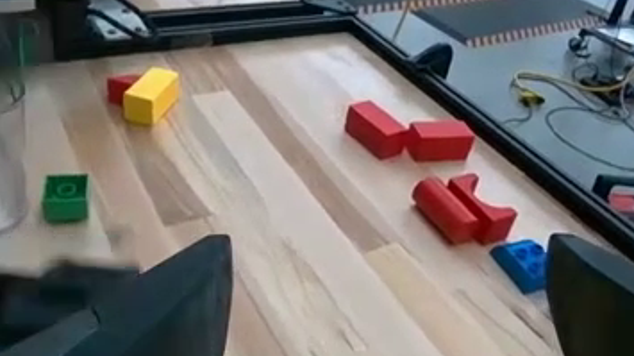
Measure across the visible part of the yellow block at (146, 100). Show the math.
Real size ≈ 7.0 cm
Edge pixels: (128, 119), (175, 72)
Apparent size = √((175 - 128)² + (119 - 72)²) = 66 px
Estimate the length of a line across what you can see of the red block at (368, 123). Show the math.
Real size ≈ 6.8 cm
Edge pixels: (348, 108), (400, 149)
Apparent size = √((400 - 348)² + (149 - 108)²) = 66 px
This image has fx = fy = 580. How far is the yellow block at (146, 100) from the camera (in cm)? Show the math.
Depth = focal length · real size / apparent size = 580 · 7.0 / 66 = 61.5 cm
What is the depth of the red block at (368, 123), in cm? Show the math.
Depth = focal length · real size / apparent size = 580 · 6.8 / 66 = 59.8 cm
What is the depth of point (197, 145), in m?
0.551
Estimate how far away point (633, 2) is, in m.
3.614
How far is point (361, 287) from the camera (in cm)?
43.6
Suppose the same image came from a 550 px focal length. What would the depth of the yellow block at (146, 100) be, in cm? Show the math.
Depth = focal length · real size / apparent size = 550 · 7.0 / 66 = 58.3 cm
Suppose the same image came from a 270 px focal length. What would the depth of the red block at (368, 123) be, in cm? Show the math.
Depth = focal length · real size / apparent size = 270 · 6.8 / 66 = 27.8 cm
